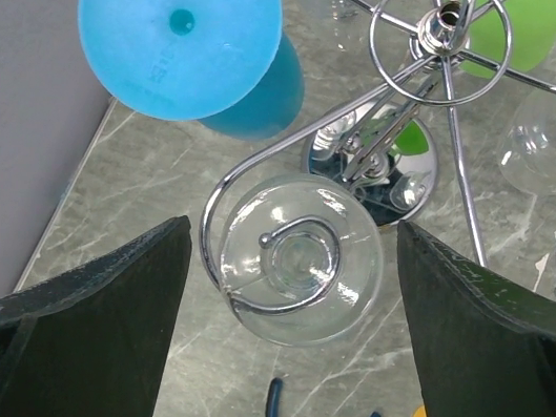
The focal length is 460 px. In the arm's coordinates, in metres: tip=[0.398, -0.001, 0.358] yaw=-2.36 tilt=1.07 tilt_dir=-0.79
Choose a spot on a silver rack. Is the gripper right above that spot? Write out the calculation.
Silver rack: at (437, 36)
Spot straight below the gripper: (293, 230)
Offset right in the image ≈ 0.053 m
Offset up in the image ≈ 0.073 m
Image right, in the arm's axes = (cos(yaw), sin(yaw)) = (cos(-2.36), sin(-2.36)) = (-0.710, -0.704)
Image up, in the arm's axes = (-sin(yaw), cos(yaw)) = (0.704, -0.710)
Move = offset right × image right + offset up × image up = 0.053 × (-0.710, -0.704) + 0.073 × (0.704, -0.710) = (0.014, -0.089) m
New position = tip + move = (0.398, -0.001) + (0.014, -0.089) = (0.412, -0.090) m
Distance to move = √(0.014² + (-0.089)²) = 0.090 m
Lined up (within 0.02 m)? 0.090 ≥ 0.02, so no
